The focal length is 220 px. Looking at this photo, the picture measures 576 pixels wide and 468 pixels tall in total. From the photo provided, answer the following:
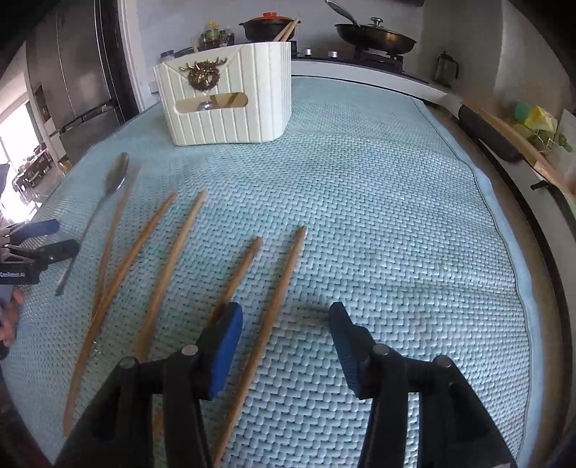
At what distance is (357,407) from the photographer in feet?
0.298

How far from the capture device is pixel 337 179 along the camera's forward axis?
19.8cm

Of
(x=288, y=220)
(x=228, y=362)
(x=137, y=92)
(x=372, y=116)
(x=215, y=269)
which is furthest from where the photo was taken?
(x=137, y=92)

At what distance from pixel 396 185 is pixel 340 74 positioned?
0.510 m

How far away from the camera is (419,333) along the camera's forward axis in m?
0.113

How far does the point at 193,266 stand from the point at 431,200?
22.7 centimetres

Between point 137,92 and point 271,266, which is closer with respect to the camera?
point 271,266

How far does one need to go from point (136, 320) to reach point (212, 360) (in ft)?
0.279

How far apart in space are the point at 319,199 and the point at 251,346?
126mm

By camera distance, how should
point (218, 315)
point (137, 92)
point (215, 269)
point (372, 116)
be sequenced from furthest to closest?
point (137, 92)
point (372, 116)
point (215, 269)
point (218, 315)

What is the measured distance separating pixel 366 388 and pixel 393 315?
7.0 centimetres

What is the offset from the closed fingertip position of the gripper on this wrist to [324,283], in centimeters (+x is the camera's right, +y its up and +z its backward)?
(2.4, 1.5, -0.7)

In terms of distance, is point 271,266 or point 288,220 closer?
point 271,266

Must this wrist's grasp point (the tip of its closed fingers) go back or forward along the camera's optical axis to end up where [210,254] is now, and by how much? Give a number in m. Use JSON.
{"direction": "forward", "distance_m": 0.023}

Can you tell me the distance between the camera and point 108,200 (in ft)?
0.664

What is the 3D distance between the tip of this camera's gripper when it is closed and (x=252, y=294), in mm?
23

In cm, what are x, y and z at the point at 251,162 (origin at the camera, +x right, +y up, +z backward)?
(-3.5, 9.2, -22.0)

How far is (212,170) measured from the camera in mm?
212

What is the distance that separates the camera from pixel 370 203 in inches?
7.08

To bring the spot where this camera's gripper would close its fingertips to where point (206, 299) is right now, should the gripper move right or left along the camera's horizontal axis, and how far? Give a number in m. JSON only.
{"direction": "left", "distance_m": 0.051}

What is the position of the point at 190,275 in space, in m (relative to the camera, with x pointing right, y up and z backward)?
(-0.064, -0.018, -0.141)

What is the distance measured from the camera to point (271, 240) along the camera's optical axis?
158mm

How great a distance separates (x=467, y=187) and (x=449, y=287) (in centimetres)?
17.3

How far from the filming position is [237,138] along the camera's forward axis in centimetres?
24.1

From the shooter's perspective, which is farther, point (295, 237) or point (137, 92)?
point (137, 92)

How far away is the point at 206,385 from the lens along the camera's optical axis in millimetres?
63

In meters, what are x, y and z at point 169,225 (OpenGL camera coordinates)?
(-0.096, 0.020, -0.167)
